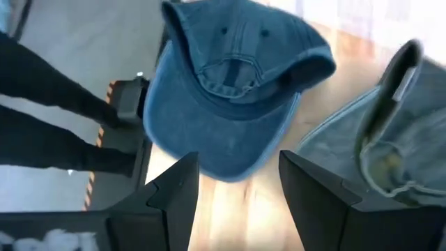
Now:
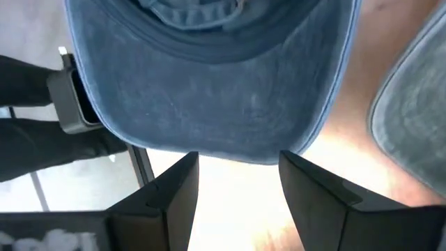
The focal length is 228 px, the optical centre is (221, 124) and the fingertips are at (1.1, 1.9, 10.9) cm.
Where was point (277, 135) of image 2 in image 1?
[237, 165]
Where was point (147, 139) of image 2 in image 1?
[161, 141]
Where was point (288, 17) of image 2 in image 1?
[263, 109]
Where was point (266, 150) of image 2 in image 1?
[227, 173]
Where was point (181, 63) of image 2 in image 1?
[201, 108]
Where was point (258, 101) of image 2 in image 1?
[233, 144]
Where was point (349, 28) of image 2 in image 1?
[285, 123]
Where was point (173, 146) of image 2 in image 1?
[173, 151]
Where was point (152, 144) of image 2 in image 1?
[162, 146]
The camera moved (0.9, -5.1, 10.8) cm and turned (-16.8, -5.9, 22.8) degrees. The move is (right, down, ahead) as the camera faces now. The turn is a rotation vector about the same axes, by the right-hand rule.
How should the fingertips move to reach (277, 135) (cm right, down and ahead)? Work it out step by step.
Same point in image 1: (237, 165)
Lens distortion: small
Without the rotation = (237, 165) rotated by (16.8, 5.9, -22.8) degrees = (262, 85)
Disparity in y = 85 - 135 = -50 px
Pixels from centre = 85 - 124 = -39 px
Depth = (focal length * move down - pixels from centre * move ahead) / disparity = (228 * (-5.1) - (-39) * 10.8) / (-50) = (-1162.8 - (-421.2)) / (-50) = -741.6 / (-50) = 14.8 cm
Right of the camera = (x - centre x) * depth / focal length = (277 - 221) * 14.8 / 228 = 3.6 cm
Down from the camera = (y - centre y) * depth / focal length = (135 - 124) * 14.8 / 228 = 0.7 cm
From the fingertips = (right, down, depth) - fingertips = (3.6, 0.7, 14.8) - (1.1, 1.9, 10.9) = (2.5, -1.2, 3.9) cm
Between the fingers? no
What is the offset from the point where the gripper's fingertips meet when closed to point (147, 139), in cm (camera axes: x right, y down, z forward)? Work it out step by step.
Same point in image 1: (161, 141)
Lens distortion: small
Without the rotation = (161, 141) rotated by (16.8, 5.9, -22.8) degrees = (183, 93)
Disparity in y = 93 - 139 = -46 px
Pixels from centre = 93 - 124 = -31 px
Depth = (focal length * move down - pixels from centre * move ahead) / disparity = (228 * (-5.1) - (-31) * 10.8) / (-46) = (-1162.8 - (-334.8)) / (-46) = -828 / (-46) = 18.0 cm
Right of the camera = (x - centre x) * depth / focal length = (147 - 221) * 18.0 / 228 = -5.8 cm
Down from the camera = (y - centre y) * depth / focal length = (139 - 124) * 18.0 / 228 = 1.2 cm
From the fingertips = (right, down, depth) - fingertips = (-5.8, 1.2, 18.0) - (1.1, 1.9, 10.9) = (-6.9, -0.7, 7.1) cm
Between the fingers? no
